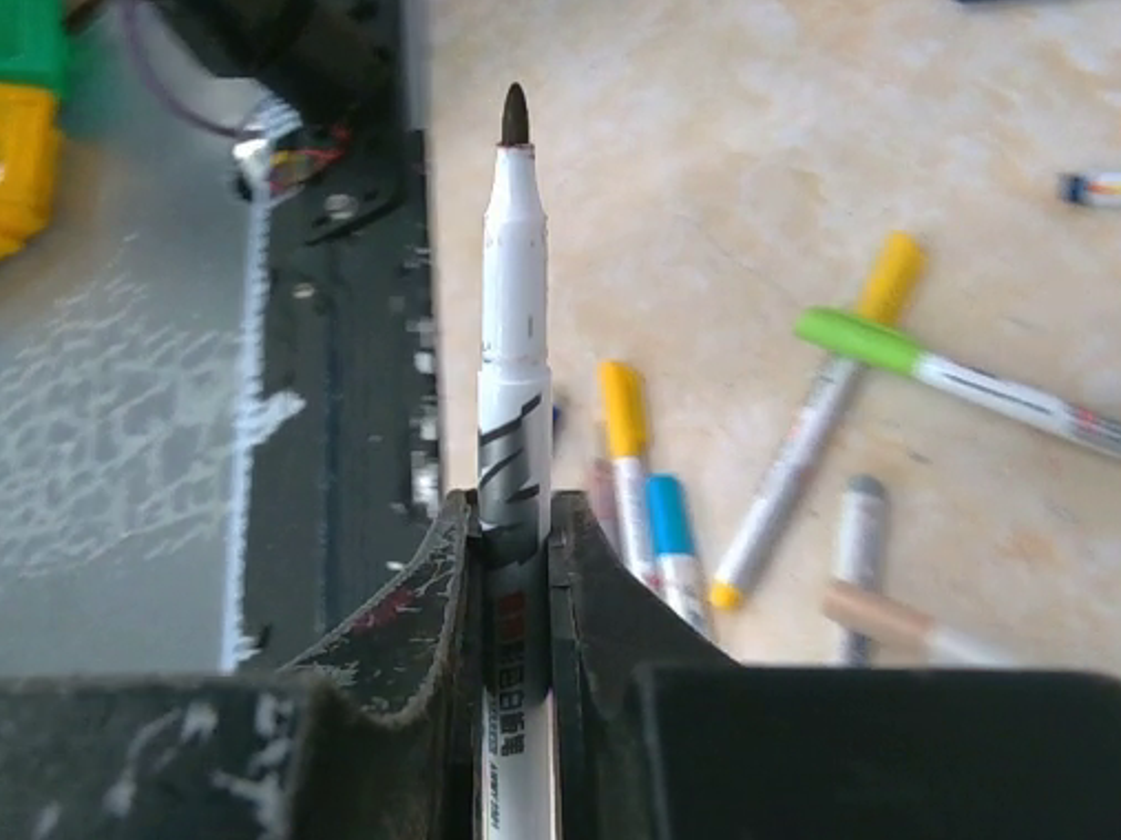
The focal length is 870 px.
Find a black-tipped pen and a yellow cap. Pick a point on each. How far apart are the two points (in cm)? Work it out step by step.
Black-tipped pen: pixel (511, 129), depth ~ 11.5 cm
Yellow cap: pixel (624, 405), depth ~ 33.0 cm
Difference in the image plane ~ 5.2 cm
Depth difference = 33.0 - 11.5 = 21.5 cm
Total distance = sqrt(difference in the image plane**2 + depth difference**2) = sqrt(5.2**2 + 21.5**2) = 22.1 cm
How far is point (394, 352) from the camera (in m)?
0.420
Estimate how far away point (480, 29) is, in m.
0.479
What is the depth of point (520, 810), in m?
0.121
